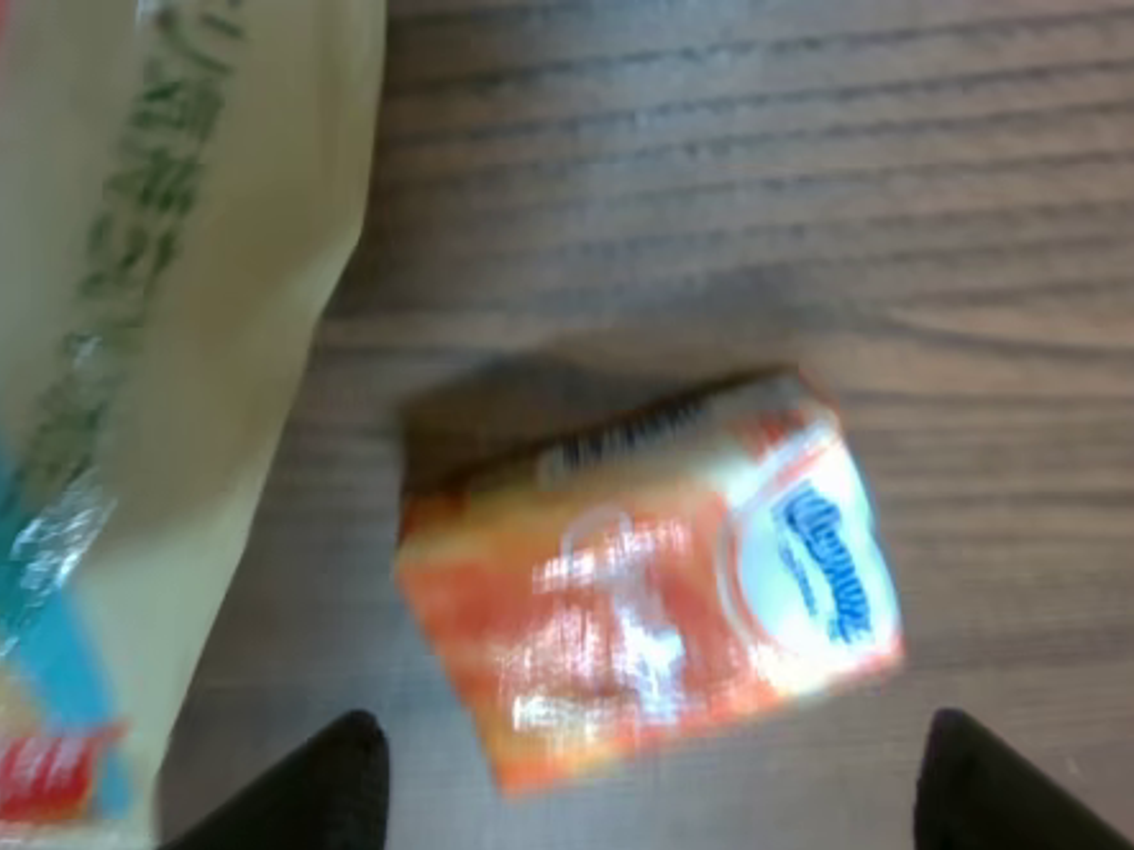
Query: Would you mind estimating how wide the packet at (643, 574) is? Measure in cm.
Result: 7.1
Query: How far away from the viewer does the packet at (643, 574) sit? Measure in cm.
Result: 12.7
